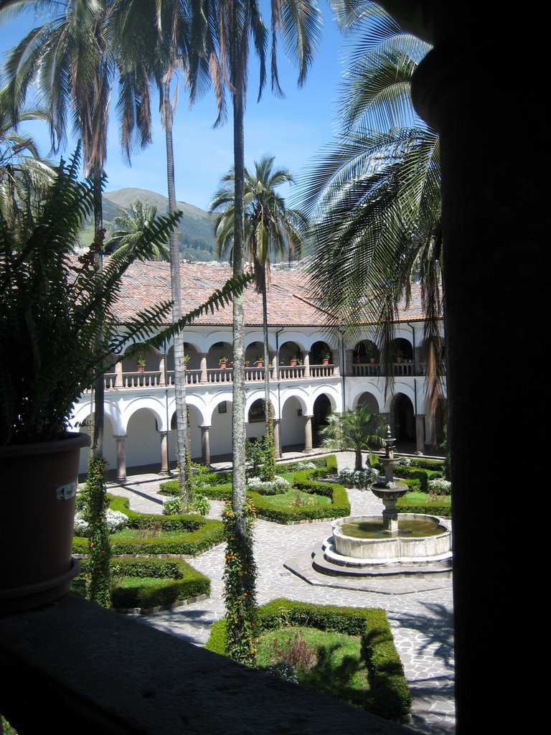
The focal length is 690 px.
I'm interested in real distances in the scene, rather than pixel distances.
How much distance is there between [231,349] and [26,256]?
3025 cm

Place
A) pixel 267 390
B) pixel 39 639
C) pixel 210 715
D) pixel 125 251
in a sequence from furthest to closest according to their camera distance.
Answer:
pixel 267 390
pixel 125 251
pixel 39 639
pixel 210 715

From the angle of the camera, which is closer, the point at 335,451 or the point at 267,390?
the point at 267,390

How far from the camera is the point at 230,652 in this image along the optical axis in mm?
9109

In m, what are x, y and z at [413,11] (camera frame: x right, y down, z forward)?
(0.23, -0.59, 1.15)

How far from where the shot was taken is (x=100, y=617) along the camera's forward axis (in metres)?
1.76

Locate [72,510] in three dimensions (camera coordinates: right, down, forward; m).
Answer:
(-0.61, 0.43, 2.06)

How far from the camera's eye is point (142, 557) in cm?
1533

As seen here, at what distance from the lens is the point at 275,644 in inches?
402

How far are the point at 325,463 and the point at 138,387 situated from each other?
8130 mm

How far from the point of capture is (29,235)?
218cm

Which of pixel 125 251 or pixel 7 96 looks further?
pixel 7 96

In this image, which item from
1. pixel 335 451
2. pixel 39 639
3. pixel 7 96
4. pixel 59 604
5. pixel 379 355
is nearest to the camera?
pixel 39 639

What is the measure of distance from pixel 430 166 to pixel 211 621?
27.5ft

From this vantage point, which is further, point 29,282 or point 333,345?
point 333,345

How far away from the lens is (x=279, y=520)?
19.2 metres

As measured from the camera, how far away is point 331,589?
1348 centimetres

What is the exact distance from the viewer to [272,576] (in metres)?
14.4

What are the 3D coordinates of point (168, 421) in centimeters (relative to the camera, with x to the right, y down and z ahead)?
(-418, 212, 2698)

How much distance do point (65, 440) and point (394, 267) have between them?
599cm

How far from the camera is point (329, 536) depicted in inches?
674

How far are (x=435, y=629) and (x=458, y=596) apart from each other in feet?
35.5

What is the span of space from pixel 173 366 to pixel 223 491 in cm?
881
